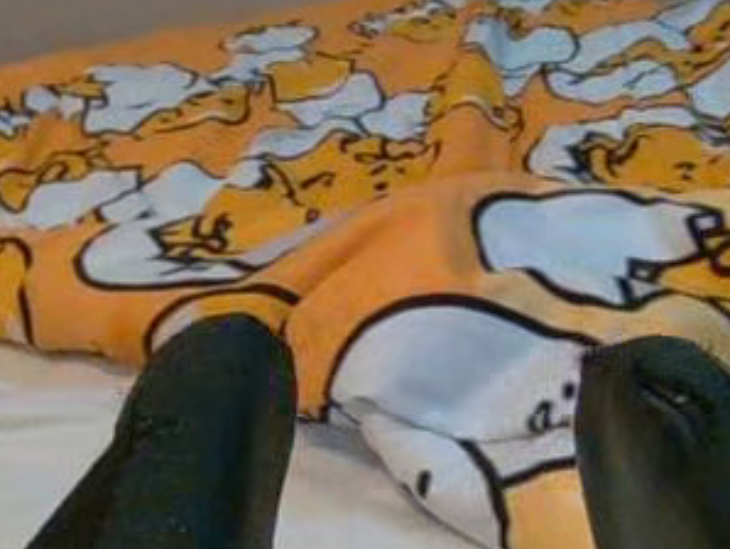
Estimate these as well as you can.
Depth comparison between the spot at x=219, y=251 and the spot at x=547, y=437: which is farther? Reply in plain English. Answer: Of the spot at x=219, y=251 and the spot at x=547, y=437, the more remote from the camera is the spot at x=219, y=251.
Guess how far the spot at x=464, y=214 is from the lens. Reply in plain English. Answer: The distance between the lens and the spot at x=464, y=214 is 0.482 m.
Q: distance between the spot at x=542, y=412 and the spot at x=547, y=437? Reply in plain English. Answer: As the crow flies, the spot at x=542, y=412 to the spot at x=547, y=437 is 0.013 m.
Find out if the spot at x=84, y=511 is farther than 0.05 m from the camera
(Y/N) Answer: Y
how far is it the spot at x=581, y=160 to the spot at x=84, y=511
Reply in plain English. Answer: The straight-line distance between the spot at x=581, y=160 and the spot at x=84, y=511 is 0.663 m.
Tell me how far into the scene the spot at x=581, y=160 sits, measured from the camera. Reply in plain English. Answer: The spot at x=581, y=160 is at a depth of 0.704 m.
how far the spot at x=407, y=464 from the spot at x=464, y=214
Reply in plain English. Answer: A straight line from the spot at x=407, y=464 to the spot at x=464, y=214 would be 0.133 m long.
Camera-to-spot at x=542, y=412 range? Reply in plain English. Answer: From the lens, the spot at x=542, y=412 is about 0.395 m away.
